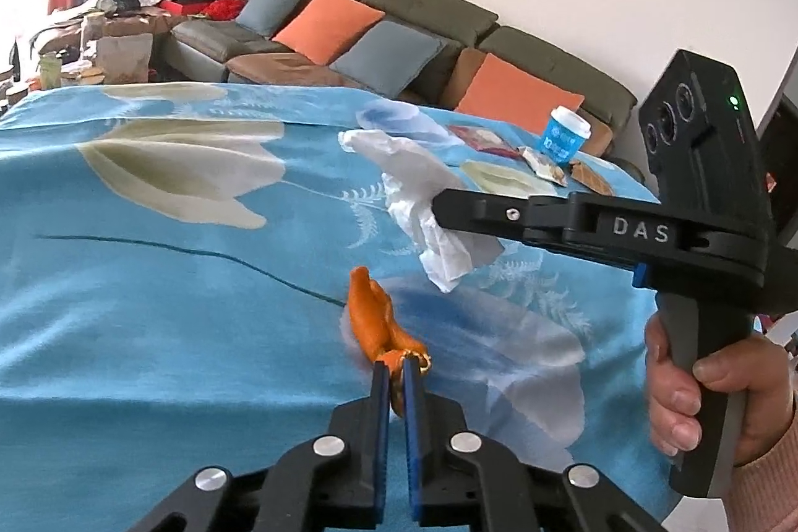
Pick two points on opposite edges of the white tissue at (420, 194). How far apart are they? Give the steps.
True size ≈ 3.5 cm
Endpoints: (390, 215), (453, 173)
Size in the image = √((453 − 390)² + (215 − 173)²) = 76 px
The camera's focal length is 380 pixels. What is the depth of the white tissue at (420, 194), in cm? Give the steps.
Depth = focal length × true size ÷ size in the image = 380 × 3.5 ÷ 76 = 17.5 cm
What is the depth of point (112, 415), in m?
0.096
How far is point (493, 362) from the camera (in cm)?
18.3
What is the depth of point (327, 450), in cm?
7.6
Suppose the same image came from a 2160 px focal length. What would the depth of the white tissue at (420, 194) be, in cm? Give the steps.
Depth = focal length × true size ÷ size in the image = 2160 × 3.5 ÷ 76 = 99.5 cm
